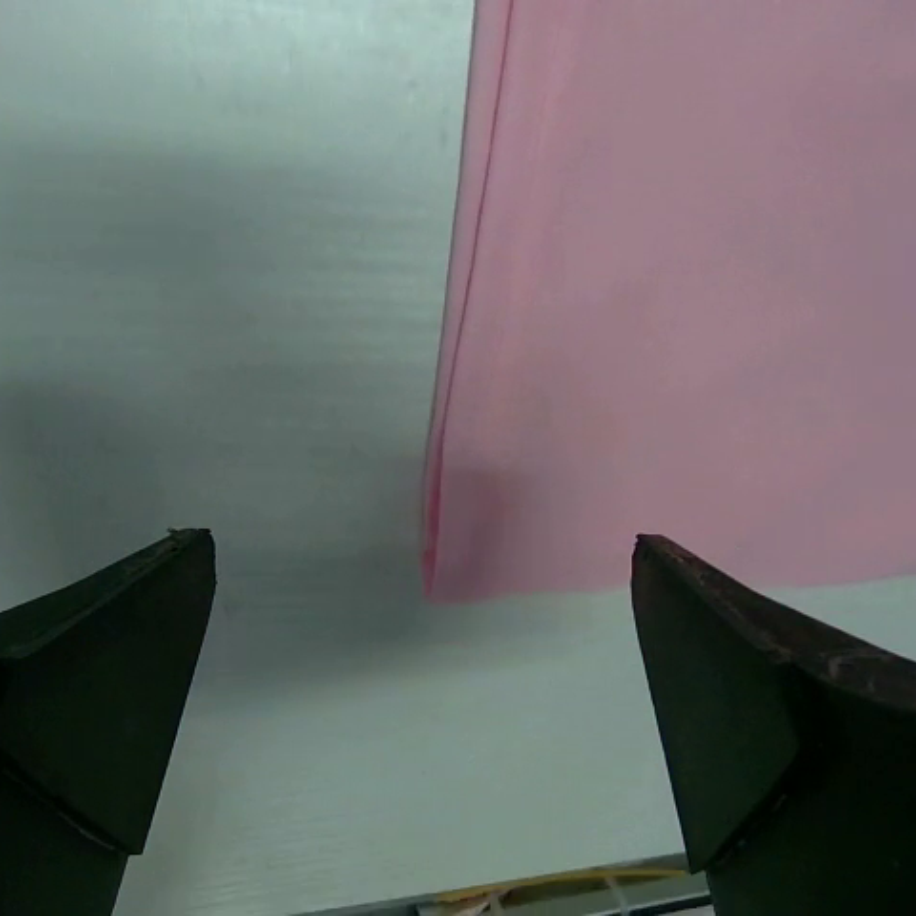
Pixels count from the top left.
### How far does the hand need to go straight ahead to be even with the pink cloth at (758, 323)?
7.7 centimeters

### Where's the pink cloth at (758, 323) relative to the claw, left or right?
right

